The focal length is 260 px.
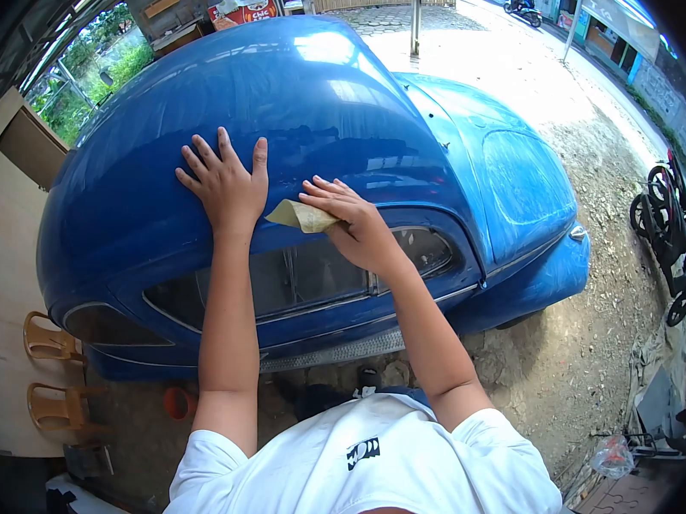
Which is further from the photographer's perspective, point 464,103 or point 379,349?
point 379,349

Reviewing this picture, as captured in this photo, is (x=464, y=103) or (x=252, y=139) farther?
(x=464, y=103)

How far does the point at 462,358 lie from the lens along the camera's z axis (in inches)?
14.08

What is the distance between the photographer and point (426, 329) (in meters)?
0.351

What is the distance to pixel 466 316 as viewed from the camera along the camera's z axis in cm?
122.1

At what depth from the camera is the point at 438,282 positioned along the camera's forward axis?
72.4 cm

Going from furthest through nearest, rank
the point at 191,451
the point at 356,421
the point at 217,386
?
the point at 356,421, the point at 217,386, the point at 191,451

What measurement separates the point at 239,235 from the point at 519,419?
1799 millimetres

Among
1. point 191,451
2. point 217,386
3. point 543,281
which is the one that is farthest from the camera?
point 543,281

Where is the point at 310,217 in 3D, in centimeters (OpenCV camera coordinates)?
(-4.0, -4.8, 31.5)

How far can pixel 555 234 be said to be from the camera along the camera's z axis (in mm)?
819

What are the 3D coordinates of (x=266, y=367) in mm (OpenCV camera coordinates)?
(-408, 595, 1291)

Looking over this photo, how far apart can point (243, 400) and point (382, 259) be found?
278 millimetres

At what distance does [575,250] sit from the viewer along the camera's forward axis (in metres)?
0.880

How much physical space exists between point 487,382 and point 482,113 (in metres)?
1.442

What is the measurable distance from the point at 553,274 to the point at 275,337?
1.134 meters

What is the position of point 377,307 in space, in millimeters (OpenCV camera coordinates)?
(97, 139, 722)

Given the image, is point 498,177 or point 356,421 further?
point 498,177

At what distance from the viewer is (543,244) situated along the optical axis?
32.00 inches

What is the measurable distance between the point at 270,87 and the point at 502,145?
911mm

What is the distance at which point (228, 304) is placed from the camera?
0.321m

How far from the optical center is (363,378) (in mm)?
1373

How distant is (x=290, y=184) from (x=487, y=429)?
429mm
